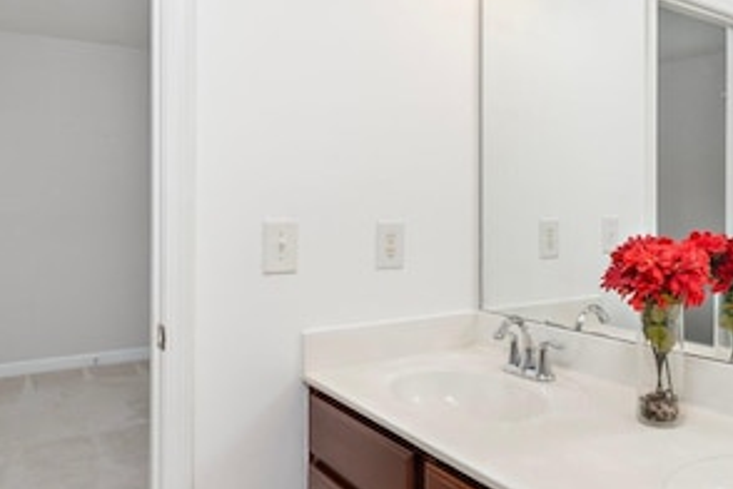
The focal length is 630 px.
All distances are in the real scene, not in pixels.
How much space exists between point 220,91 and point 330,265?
50cm

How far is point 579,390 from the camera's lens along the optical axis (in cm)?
141

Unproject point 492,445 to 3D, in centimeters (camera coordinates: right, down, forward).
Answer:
(23, 35, 108)

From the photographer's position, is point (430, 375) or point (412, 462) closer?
point (412, 462)

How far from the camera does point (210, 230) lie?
4.95ft

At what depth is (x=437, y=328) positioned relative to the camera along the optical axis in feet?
5.88

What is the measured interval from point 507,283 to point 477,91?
58 cm

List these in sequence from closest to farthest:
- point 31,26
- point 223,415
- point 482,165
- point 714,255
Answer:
point 714,255, point 223,415, point 482,165, point 31,26

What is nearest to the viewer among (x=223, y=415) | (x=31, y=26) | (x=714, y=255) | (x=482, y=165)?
(x=714, y=255)

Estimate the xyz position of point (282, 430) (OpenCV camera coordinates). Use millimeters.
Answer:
(-191, 457, 1618)

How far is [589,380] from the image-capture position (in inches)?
58.6

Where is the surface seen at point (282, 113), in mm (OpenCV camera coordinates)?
(-189, -322, 1573)

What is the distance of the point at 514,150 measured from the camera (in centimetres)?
178

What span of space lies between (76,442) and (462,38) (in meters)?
2.97

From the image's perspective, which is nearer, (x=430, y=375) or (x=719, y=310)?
(x=719, y=310)

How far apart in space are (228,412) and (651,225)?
1.10 m

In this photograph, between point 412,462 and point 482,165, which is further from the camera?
point 482,165

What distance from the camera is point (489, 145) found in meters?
1.83

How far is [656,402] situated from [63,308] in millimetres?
4881

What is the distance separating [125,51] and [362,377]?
4.48 m

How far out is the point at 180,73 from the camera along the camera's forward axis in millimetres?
1453

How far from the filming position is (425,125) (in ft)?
5.80

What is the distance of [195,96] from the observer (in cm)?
147
